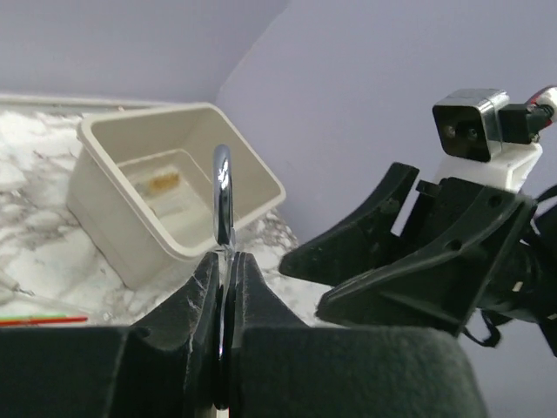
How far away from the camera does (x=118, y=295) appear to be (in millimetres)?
483

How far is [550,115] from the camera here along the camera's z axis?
23.9 centimetres

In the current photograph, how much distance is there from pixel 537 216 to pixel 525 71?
0.476 metres

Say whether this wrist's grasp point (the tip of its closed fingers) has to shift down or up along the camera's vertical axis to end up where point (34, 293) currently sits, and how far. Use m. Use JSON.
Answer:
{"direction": "down", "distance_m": 0.077}

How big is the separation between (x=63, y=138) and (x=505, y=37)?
729mm

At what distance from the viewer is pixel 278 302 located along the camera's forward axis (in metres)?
0.093

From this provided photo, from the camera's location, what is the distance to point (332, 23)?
77.2cm

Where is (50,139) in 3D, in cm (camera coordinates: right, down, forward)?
(-34.9, -10.6, 55.1)

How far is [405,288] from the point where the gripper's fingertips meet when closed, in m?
0.115

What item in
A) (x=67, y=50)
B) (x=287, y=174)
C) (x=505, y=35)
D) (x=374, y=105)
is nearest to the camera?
(x=67, y=50)

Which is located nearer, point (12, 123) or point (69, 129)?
point (12, 123)

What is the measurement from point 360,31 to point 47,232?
0.658 m

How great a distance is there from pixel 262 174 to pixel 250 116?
1.035ft

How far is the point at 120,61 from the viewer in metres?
0.650

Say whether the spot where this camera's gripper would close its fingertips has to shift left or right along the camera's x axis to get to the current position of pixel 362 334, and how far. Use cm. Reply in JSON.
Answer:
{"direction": "right", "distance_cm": 2.7}

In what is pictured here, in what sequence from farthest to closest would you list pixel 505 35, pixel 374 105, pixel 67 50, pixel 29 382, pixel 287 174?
pixel 287 174 > pixel 374 105 > pixel 505 35 > pixel 67 50 > pixel 29 382

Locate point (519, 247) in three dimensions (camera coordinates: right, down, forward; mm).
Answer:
(160, 26, 262)

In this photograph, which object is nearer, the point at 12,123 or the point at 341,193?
the point at 12,123

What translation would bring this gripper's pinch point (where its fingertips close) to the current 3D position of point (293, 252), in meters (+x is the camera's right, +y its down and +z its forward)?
(0.029, 0.009, 0.112)

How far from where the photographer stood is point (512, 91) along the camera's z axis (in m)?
0.649

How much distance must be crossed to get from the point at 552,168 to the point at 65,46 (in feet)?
2.613

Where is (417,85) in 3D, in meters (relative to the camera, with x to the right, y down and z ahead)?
(0.255, -0.228, 0.718)

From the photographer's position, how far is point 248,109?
0.912 m

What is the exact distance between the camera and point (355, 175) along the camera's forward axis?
809mm

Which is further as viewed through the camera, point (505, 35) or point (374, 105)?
point (374, 105)

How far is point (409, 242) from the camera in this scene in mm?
272

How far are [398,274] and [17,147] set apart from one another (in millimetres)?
538
